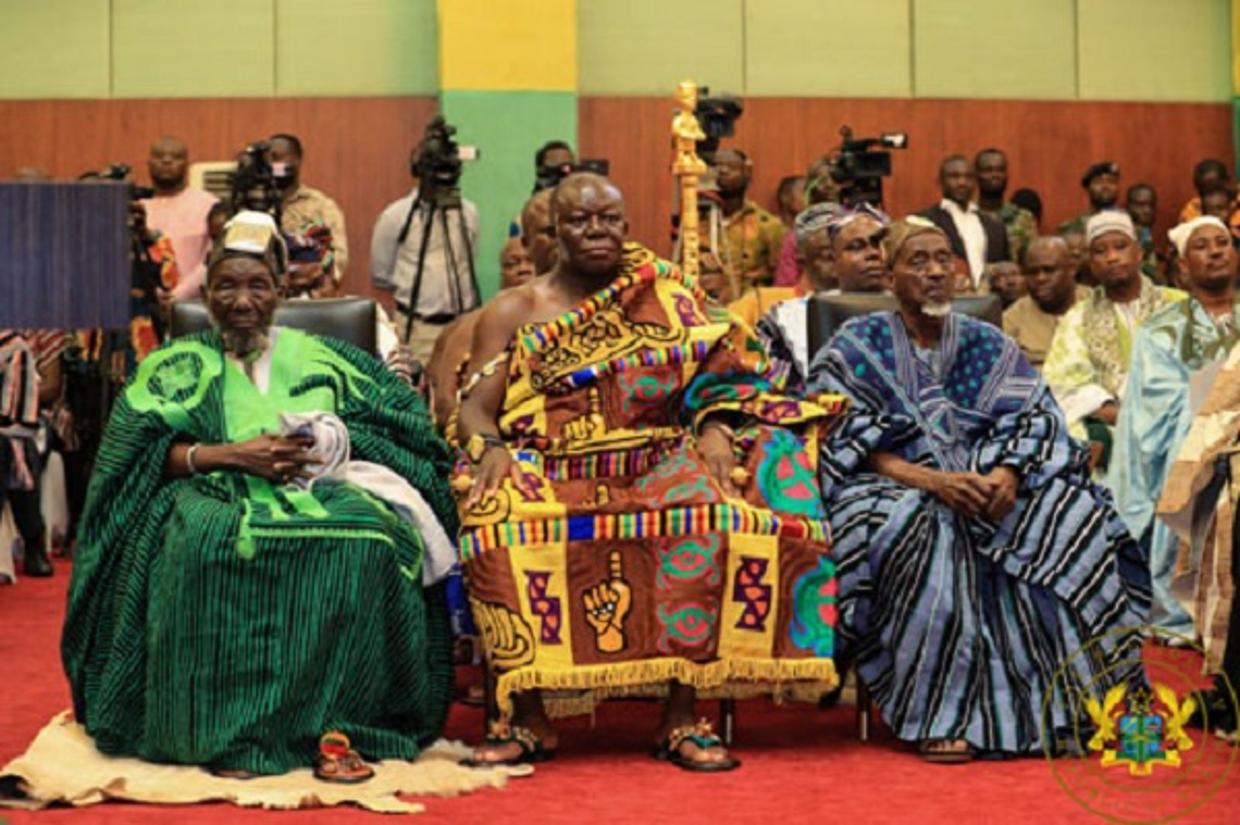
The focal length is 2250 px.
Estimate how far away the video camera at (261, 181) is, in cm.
868.0
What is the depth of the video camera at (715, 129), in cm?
786.3
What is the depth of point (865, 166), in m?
7.992
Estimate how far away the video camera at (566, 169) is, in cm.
920.3
